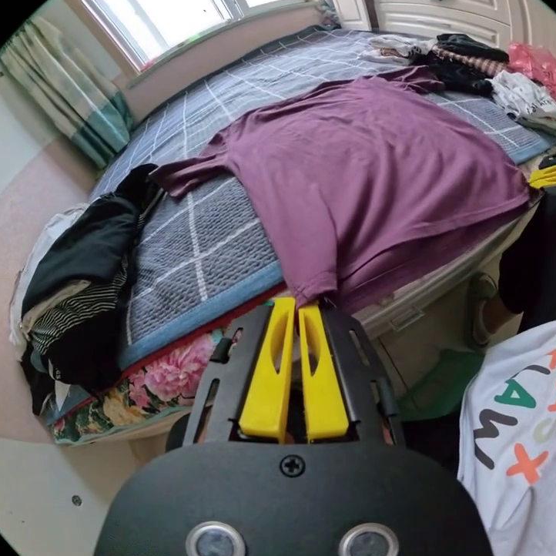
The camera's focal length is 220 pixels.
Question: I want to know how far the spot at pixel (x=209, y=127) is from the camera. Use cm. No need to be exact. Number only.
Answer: 67

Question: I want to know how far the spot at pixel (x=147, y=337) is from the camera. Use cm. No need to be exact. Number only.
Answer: 33

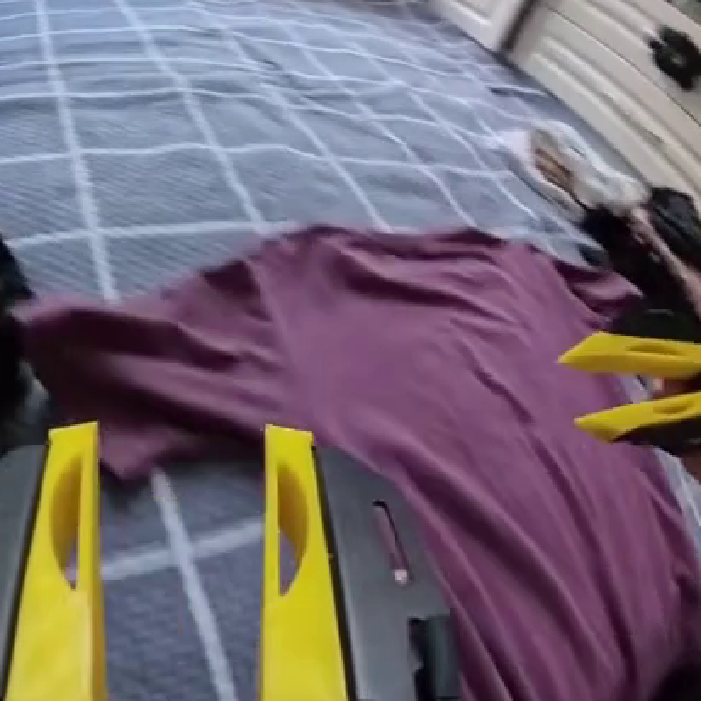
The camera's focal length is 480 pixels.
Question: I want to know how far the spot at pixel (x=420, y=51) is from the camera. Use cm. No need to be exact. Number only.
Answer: 133

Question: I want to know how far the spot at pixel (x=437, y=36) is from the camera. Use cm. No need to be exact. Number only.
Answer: 154

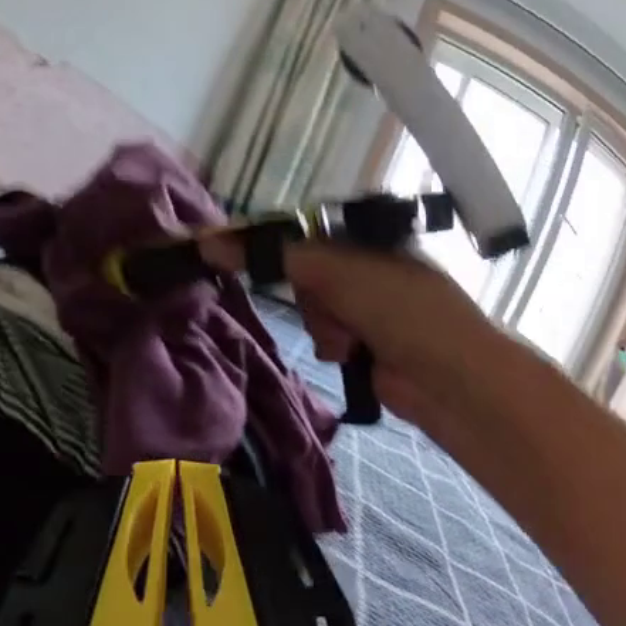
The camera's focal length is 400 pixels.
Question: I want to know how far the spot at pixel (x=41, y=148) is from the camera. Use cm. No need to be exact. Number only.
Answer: 87

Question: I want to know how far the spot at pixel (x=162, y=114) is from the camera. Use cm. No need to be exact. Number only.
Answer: 143

